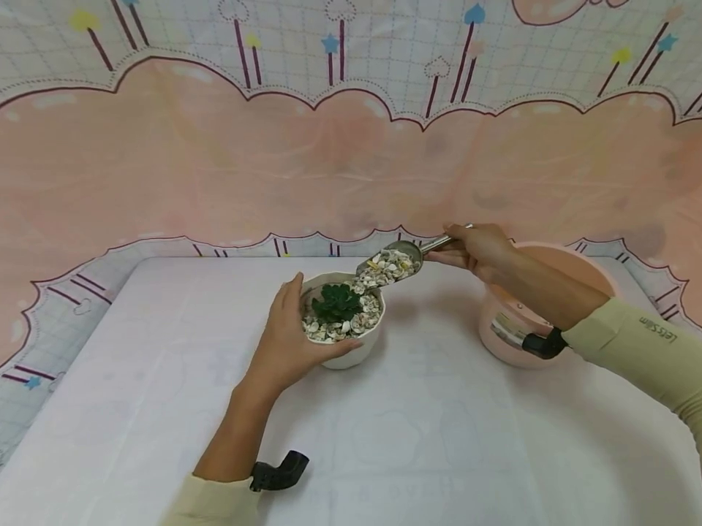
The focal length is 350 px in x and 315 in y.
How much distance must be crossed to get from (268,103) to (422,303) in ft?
1.397

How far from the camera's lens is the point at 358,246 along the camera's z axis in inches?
28.09

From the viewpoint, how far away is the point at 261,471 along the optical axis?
0.410 m

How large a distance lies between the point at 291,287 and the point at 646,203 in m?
0.652

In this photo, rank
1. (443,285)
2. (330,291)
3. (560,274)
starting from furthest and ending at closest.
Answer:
(443,285)
(330,291)
(560,274)

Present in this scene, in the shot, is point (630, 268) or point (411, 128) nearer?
point (411, 128)

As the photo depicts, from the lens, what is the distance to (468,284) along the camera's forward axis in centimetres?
65.9

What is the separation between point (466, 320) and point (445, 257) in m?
0.178

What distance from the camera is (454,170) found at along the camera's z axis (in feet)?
1.809

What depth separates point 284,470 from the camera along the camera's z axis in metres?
0.411

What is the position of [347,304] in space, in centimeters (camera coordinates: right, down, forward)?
(-0.3, 6.3, 49.1)

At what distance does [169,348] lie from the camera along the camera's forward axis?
0.608m

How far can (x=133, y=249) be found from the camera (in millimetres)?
701

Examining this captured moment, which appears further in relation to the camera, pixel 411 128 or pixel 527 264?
pixel 411 128

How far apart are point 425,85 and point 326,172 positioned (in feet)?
0.684

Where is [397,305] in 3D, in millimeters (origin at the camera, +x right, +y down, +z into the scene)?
(87, 88, 641)

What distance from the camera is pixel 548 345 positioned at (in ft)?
1.267

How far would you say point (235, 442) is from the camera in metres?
0.381

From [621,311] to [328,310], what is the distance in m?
0.342

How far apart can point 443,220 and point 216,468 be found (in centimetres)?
51.6

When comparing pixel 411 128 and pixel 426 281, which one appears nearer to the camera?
pixel 411 128

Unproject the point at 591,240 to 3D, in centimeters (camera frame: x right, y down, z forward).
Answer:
(50.8, -5.4, 67.6)

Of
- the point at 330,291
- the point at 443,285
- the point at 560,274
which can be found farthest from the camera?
the point at 443,285
